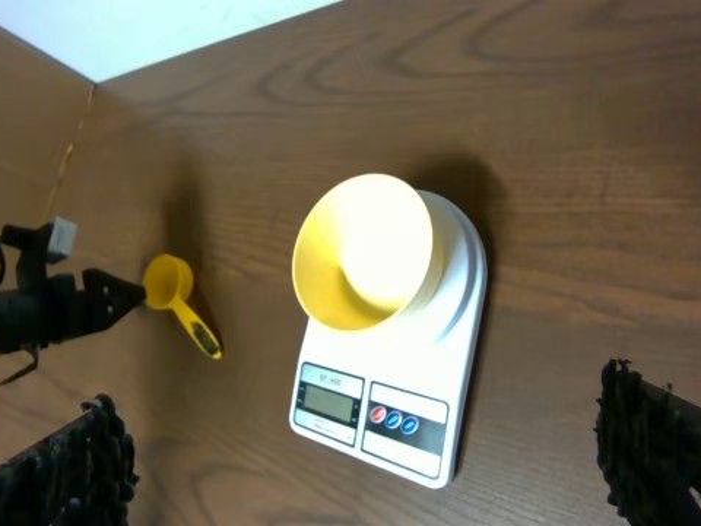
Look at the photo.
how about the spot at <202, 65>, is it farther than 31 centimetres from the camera Yes.
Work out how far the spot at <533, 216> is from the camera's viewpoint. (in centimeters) 36.1 centimetres.
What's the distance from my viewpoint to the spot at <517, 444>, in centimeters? 32.5 centimetres.
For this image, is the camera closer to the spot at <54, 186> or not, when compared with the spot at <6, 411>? No.
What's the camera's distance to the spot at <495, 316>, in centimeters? 35.8 centimetres.
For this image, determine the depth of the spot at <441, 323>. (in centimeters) 34.2 centimetres.
